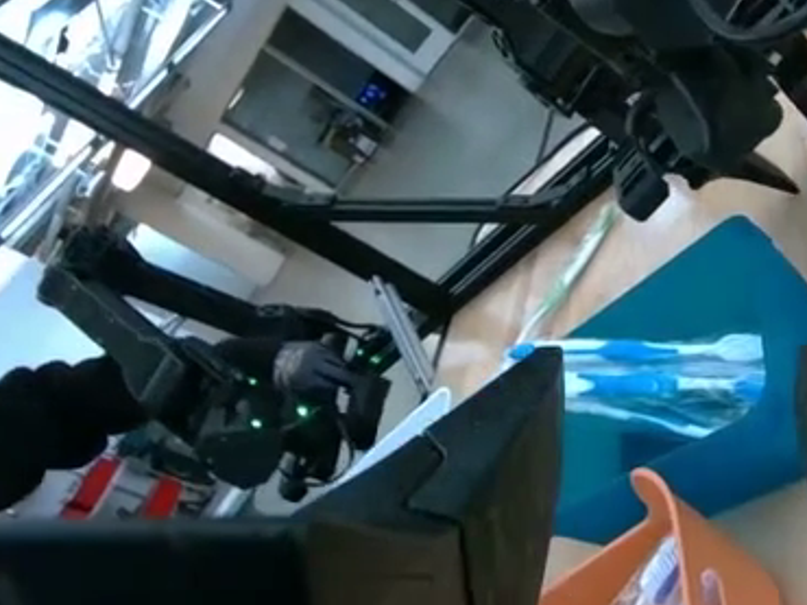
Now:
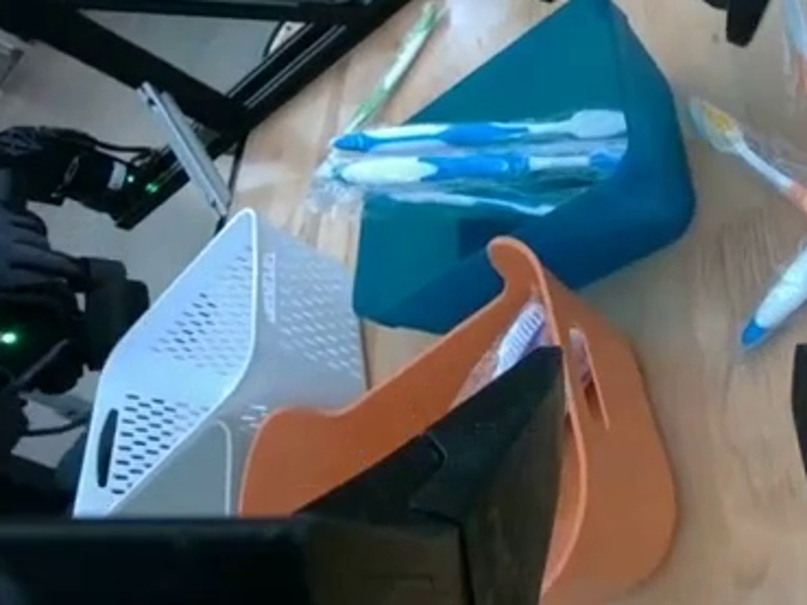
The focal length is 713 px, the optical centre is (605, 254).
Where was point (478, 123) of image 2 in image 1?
[633, 341]
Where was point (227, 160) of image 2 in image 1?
[434, 339]
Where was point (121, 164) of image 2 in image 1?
[353, 339]
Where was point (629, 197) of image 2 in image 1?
[768, 431]
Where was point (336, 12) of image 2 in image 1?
[528, 214]
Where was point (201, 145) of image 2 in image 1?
[413, 327]
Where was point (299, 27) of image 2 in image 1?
[497, 225]
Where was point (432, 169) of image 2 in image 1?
[590, 385]
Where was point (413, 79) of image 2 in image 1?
[589, 276]
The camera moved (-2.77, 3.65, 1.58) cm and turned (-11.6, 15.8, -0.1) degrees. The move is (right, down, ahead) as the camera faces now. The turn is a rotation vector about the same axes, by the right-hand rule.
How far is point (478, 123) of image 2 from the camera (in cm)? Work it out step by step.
Same point in image 1: (633, 341)
Lens distortion: small
With the camera's turn undone = (633, 341) rotated by (11.6, -15.8, 0.1) degrees = (433, 195)
Shift in y = 195 − 123 = 72 px
Pixels from centre = 195 − 254 = -59 px
Depth = (focal length × move down − pixels from centre × move ahead) / shift = (713 × 3.65 − (-59) × 1.58) / 72 = (2602.45 − (-93.22)) / 72 = 2695.67 / 72 = 37.4 cm
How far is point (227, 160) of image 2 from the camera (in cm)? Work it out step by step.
Same point in image 1: (434, 339)
Lens distortion: small
With the camera's turn undone = (434, 339) rotated by (11.6, -15.8, 0.1) degrees = (206, 194)
Shift in y = 194 − 160 = 34 px
Pixels from centre = 194 − 254 = -60 px
Depth = (focal length × move down − pixels from centre × move ahead) / shift = (713 × 3.65 − (-60) × 1.58) / 34 = (2602.45 − (-94.8)) / 34 = 2697.25 / 34 = 79.3 cm
